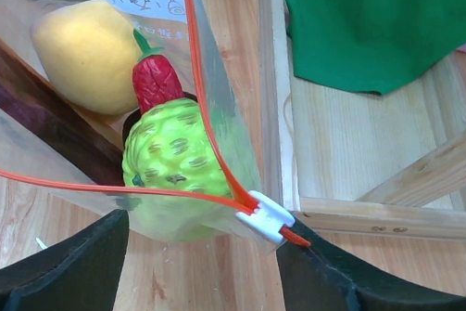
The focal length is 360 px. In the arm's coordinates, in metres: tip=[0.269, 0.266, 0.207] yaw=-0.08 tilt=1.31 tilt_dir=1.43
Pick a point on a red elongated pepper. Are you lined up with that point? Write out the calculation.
Red elongated pepper: pixel (156, 81)
Spot straight below the gripper: (161, 284)
Offset right in the picture ≈ -0.022 m
Offset up in the picture ≈ 0.075 m
Picture right, in the arm's axes = (cos(yaw), sin(yaw)) = (cos(-0.08), sin(-0.08)) = (0.997, -0.080)
Picture up, in the arm's axes = (-sin(yaw), cos(yaw)) = (0.080, 0.997)
Move = offset right * picture right + offset up * picture up = -0.022 * (0.997, -0.080) + 0.075 * (0.080, 0.997) = (-0.016, 0.077) m
New position = tip + move = (0.269, 0.266) + (-0.016, 0.077) = (0.253, 0.343) m
Distance to move = sqrt((-0.016)^2 + 0.077^2) = 0.079 m
Lined up (within 0.02 m)? 0.079 >= 0.02, so no
